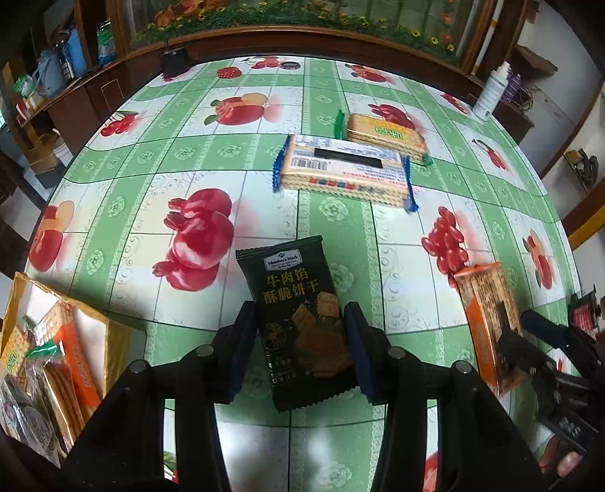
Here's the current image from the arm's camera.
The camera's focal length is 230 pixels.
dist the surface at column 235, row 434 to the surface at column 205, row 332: 7 cm
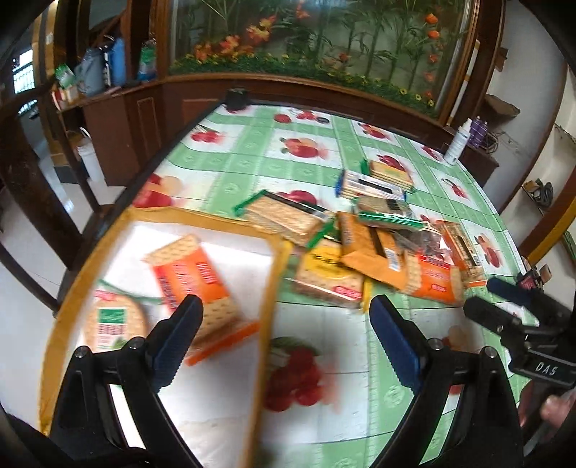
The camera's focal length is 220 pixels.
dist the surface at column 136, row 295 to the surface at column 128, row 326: 4 cm
